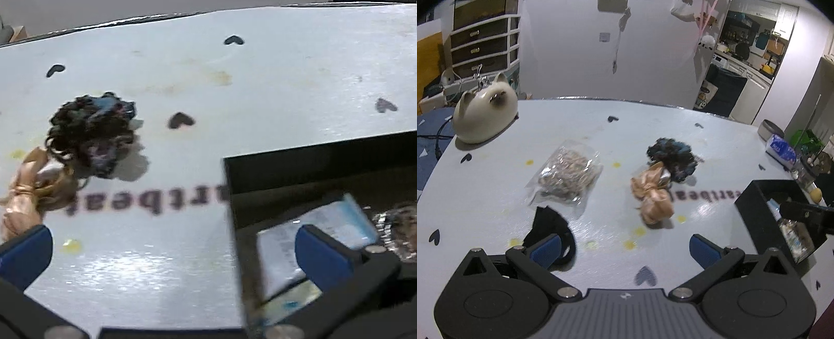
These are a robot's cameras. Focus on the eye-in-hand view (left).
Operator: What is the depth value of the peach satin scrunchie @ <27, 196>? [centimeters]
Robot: 30.7 cm
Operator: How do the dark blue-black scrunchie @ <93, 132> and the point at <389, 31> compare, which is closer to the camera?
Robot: the dark blue-black scrunchie @ <93, 132>
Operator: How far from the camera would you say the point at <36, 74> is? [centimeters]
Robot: 49.9 cm
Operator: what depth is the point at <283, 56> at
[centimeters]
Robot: 47.3 cm
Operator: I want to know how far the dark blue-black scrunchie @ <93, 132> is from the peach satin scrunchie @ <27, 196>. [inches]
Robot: 3.5 in
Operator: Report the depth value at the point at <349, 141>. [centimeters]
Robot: 27.6 cm
